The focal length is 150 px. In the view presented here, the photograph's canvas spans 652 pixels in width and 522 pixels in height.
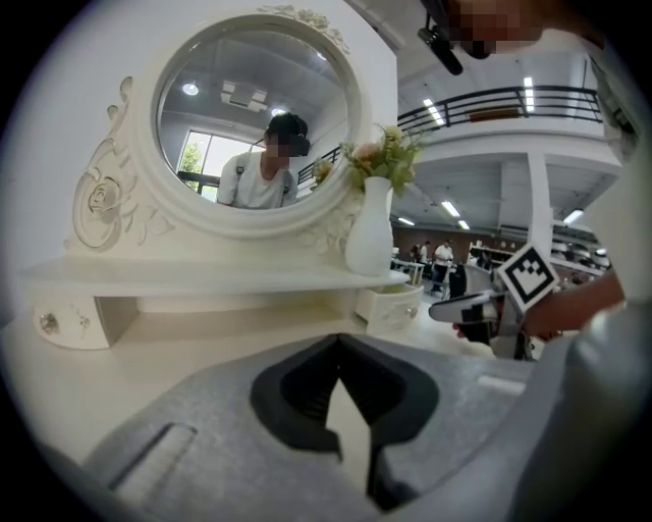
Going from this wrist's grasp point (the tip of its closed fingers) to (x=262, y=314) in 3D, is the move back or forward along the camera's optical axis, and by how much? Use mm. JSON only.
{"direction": "forward", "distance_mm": 182}

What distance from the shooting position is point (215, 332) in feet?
0.666

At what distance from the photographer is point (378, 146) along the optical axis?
0.311m

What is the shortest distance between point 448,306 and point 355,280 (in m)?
0.178

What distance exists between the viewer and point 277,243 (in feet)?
1.072

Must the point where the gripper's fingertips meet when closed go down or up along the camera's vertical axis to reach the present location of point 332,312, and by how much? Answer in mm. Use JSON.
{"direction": "down", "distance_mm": 74}

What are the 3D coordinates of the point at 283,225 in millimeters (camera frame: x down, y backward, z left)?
(-71, -315, 100)

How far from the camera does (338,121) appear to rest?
2156 mm

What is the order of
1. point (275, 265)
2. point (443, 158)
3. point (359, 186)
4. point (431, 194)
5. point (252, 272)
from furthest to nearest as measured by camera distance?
1. point (431, 194)
2. point (443, 158)
3. point (359, 186)
4. point (275, 265)
5. point (252, 272)

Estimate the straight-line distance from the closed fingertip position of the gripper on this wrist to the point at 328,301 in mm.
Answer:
281

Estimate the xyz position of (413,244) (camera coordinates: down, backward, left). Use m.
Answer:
(-0.595, -5.588, -3.214)

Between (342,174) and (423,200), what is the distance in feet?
17.112

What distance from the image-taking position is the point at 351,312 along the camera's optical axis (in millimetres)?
339

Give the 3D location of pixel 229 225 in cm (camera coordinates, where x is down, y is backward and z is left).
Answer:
(-6.3, -25.6, 18.9)

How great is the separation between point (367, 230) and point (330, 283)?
174 mm

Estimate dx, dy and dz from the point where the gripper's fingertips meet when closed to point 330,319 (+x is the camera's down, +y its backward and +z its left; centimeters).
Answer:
(7.9, -21.4, 0.8)

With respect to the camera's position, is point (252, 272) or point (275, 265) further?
point (275, 265)

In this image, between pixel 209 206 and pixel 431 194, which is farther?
pixel 431 194

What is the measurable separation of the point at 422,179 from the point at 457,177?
3.033 feet

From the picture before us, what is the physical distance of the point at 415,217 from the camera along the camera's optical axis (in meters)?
5.416

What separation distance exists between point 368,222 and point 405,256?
610.5 centimetres

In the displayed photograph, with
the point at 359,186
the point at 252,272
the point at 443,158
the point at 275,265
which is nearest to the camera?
the point at 252,272

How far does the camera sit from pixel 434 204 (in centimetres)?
451.3

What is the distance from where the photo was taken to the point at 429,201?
4.377 m

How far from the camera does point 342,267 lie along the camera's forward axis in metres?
0.419

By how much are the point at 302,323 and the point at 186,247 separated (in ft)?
0.874

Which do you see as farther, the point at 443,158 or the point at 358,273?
the point at 443,158
